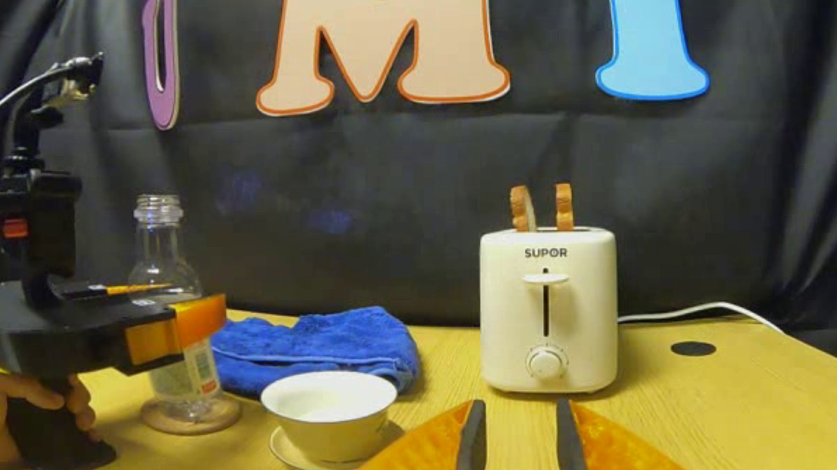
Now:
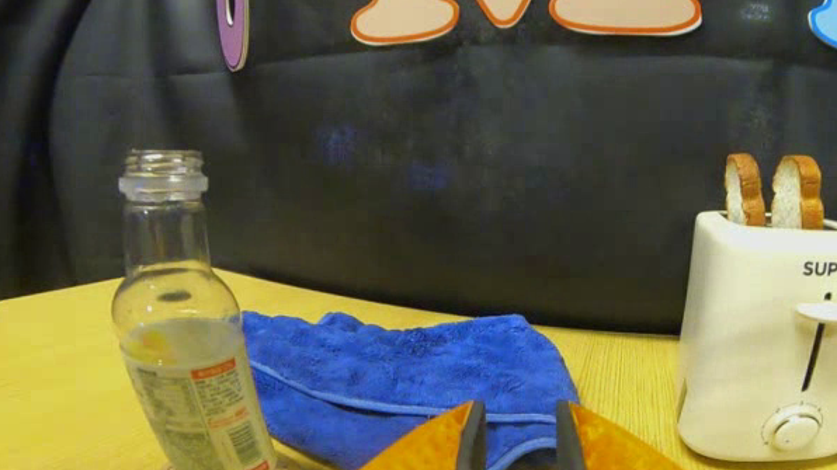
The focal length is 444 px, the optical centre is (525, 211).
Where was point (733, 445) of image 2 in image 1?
[514, 379]
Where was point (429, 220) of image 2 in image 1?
[317, 247]
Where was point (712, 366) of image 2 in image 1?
[492, 327]
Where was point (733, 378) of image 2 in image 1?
[505, 333]
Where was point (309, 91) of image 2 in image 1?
[225, 148]
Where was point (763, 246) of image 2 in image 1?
[512, 242]
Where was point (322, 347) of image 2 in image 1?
[245, 333]
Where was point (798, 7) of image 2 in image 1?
[589, 67]
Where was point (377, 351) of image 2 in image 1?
[282, 333]
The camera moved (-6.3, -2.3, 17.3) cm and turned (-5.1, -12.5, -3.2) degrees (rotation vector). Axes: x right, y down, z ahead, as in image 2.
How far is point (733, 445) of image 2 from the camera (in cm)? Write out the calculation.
Same point in image 1: (514, 379)
Lens distortion: too large to triangulate
Depth by eye ≈ 22.0 cm
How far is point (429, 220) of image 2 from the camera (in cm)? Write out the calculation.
Same point in image 1: (317, 247)
Lens distortion: too large to triangulate
Depth by eye ≈ 51.1 cm
